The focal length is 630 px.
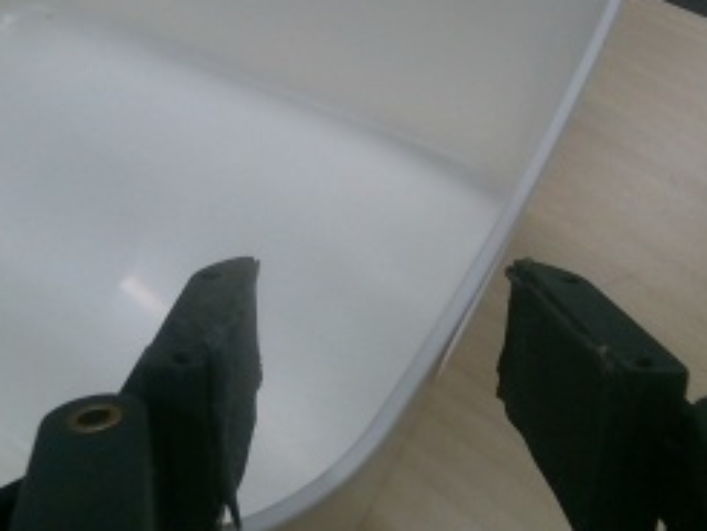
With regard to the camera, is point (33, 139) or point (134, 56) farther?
point (134, 56)

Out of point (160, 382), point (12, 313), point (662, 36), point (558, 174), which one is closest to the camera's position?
point (160, 382)

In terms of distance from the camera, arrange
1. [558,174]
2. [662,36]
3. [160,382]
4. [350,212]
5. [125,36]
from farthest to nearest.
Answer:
1. [662,36]
2. [125,36]
3. [558,174]
4. [350,212]
5. [160,382]

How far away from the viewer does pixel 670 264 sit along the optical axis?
0.230 m

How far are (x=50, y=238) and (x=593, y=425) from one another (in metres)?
0.199

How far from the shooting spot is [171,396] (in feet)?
0.230

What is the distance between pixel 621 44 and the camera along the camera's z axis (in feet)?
1.030

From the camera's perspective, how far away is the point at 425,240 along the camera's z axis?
220 mm

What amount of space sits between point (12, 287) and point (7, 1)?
0.155 metres

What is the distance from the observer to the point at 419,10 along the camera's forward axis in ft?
0.717

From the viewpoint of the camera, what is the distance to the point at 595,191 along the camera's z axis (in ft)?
0.821

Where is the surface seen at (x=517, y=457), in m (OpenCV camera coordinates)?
(0.047, 0.055, 0.183)

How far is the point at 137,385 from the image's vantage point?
0.071m

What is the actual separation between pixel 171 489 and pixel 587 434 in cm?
4.9

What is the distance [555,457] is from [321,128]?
19.3 cm

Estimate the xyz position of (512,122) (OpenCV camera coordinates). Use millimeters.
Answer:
(55, -50, 223)

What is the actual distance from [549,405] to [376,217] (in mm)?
147

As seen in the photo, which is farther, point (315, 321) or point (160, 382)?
point (315, 321)

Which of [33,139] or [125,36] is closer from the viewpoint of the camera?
[33,139]

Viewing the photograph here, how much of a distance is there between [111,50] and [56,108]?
0.042 meters

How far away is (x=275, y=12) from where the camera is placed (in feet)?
0.809

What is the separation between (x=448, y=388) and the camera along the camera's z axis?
0.638 ft

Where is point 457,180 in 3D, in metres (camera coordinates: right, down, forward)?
(0.039, -0.032, 0.238)
